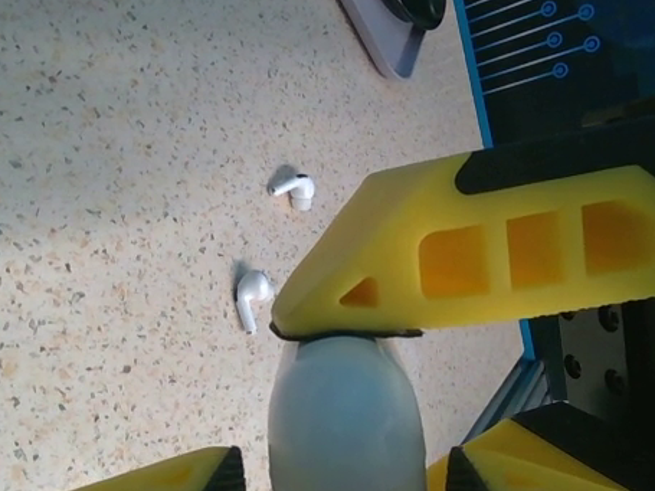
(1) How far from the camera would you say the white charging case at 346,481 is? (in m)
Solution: 0.07
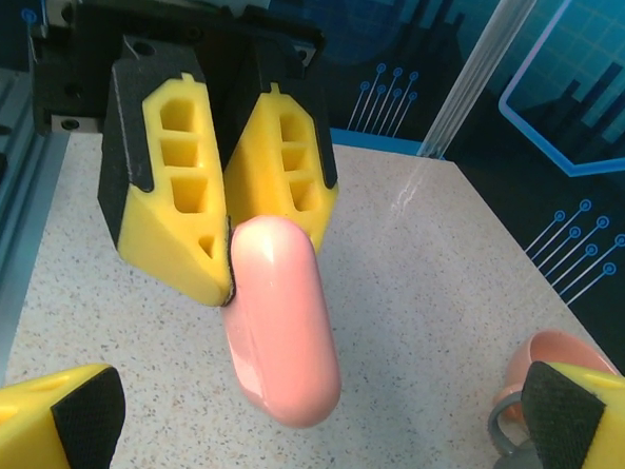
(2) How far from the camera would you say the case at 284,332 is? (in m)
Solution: 0.11
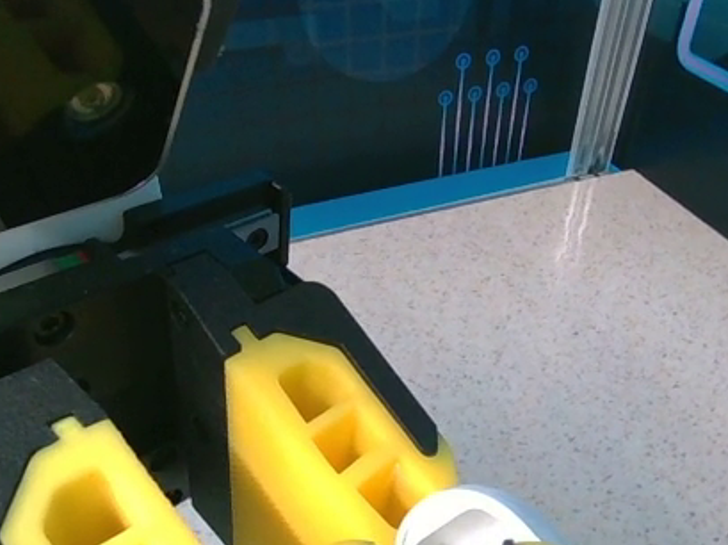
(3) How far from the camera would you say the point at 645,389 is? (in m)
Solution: 0.55
